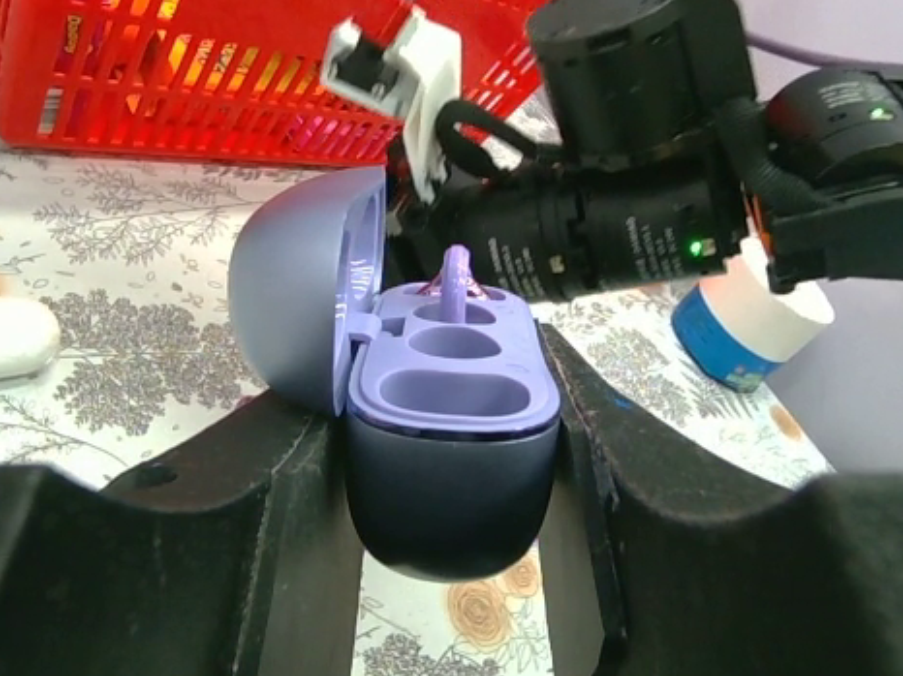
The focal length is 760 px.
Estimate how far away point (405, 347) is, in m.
0.106
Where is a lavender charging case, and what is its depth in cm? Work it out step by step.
Pixel: (446, 403)
Edge pixels: (294, 187), (526, 551)
Apparent size = sqrt((526 - 294)^2 + (551 - 187)^2) = 432 px
Real size: about 5.5 cm
Distance = focal length * real size / apparent size = 760 * 5.5 / 432 = 9.7 cm
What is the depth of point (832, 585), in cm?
3.6
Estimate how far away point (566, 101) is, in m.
0.268
